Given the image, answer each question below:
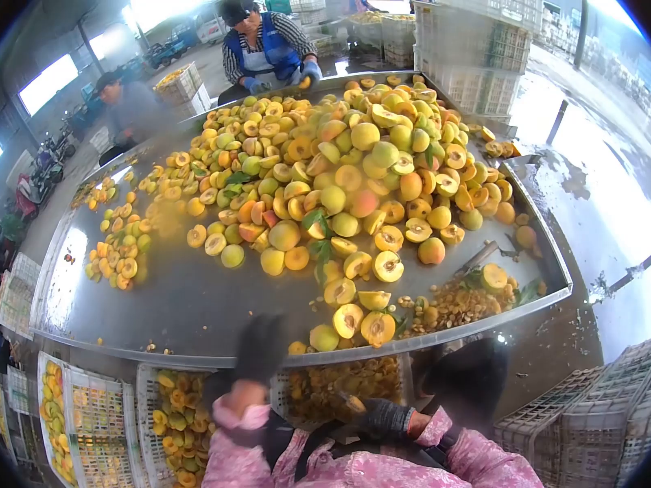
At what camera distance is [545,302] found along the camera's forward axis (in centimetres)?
36.1

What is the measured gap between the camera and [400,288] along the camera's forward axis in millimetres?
497

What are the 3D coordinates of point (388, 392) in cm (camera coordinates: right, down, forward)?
(16.9, 39.5, 57.2)

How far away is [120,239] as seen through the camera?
0.653 m

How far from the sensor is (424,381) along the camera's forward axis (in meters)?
0.677

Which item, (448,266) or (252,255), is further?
(252,255)

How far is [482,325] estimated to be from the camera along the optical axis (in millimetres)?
368

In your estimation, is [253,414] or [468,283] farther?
[468,283]

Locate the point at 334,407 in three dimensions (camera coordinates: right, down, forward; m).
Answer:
(0.024, 0.424, 0.552)

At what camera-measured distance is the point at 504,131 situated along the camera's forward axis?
2.451ft

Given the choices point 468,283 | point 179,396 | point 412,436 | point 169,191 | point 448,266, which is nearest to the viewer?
point 412,436

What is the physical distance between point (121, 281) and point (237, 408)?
62.4 cm

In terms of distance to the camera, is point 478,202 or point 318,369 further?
point 318,369

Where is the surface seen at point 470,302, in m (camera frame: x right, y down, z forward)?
(0.274, 0.110, 0.407)

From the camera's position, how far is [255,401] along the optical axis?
28.9 centimetres

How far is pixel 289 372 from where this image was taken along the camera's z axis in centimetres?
68.8

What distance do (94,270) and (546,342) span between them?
1817 mm

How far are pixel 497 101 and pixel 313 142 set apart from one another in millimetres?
1074

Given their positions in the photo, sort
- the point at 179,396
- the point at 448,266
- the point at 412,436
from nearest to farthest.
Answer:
the point at 412,436, the point at 448,266, the point at 179,396

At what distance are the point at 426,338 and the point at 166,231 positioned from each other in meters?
0.758

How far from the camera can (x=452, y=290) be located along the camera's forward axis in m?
0.449

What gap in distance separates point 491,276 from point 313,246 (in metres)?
0.372

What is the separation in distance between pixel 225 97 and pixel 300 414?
1.489 meters
